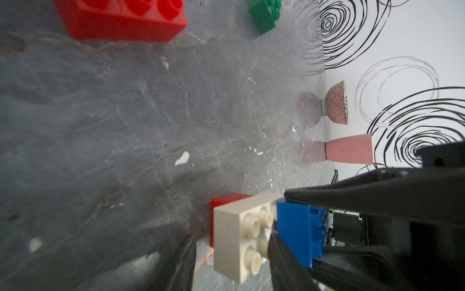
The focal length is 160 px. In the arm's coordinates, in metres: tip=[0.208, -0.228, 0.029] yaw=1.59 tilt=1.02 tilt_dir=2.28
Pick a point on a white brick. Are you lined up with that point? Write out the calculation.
White brick: at (234, 234)
Spot straight below the gripper: (230, 239)
Error right in the picture ≈ -0.010 m, ignoring height (the point only appears right of the landing spot because of the viewpoint)
Error up in the picture ≈ 0.008 m
Picture right, in the arm's axes = (cos(yaw), sin(yaw)) = (cos(1.59), sin(1.59)) = (-0.019, 1.000)
Picture up, in the arm's axes = (-sin(yaw), cos(yaw)) = (-1.000, -0.019)
Move = error right × picture right + error up × picture up = -0.010 × (-0.019, 1.000) + 0.008 × (-1.000, -0.019) = (-0.008, -0.010) m
Goal = tip + move = (0.208, -0.228) + (-0.008, -0.010) = (0.200, -0.238) m
Distance to move = √((-0.008)² + (-0.010)²) = 0.013 m
Lined up (within 0.02 m)? 0.013 < 0.02, so yes
